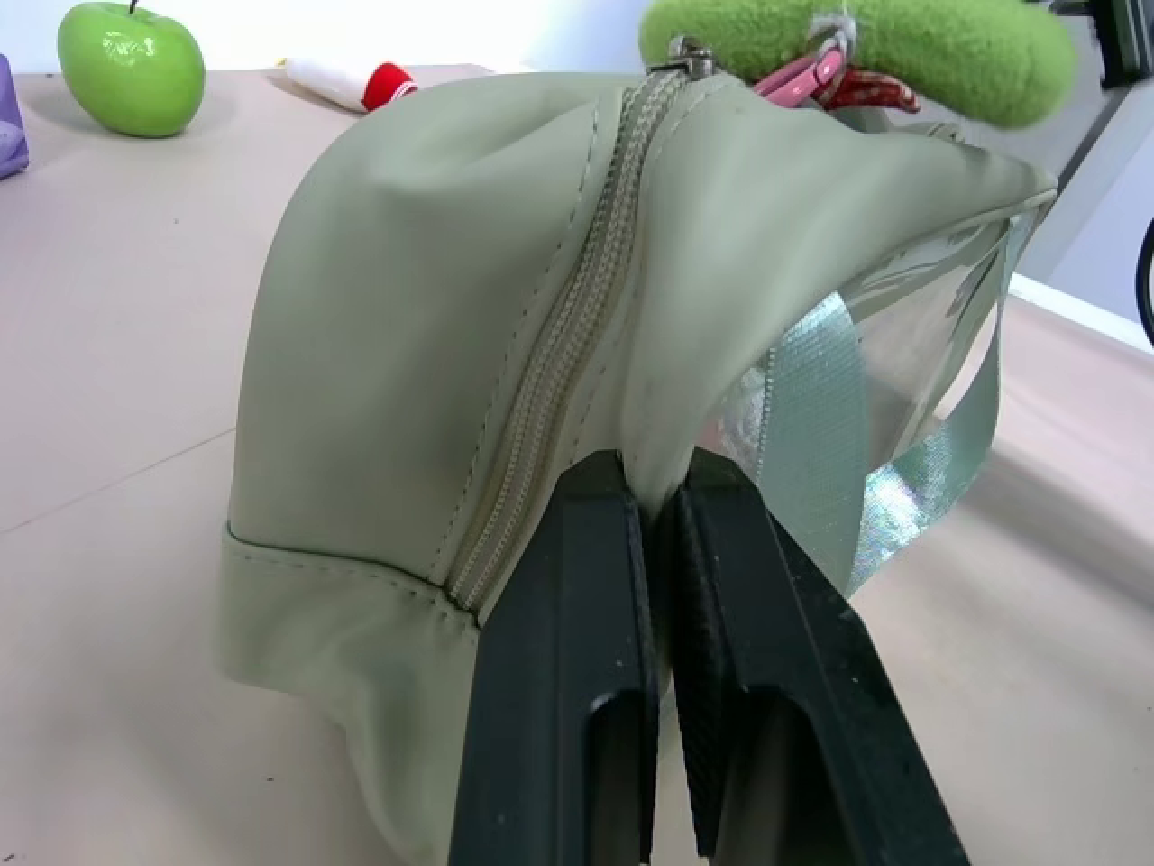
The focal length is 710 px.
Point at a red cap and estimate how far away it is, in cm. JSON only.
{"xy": [383, 83], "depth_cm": 55.9}
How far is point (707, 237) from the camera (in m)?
0.089
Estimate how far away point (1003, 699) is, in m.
0.252
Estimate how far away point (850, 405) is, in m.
0.113
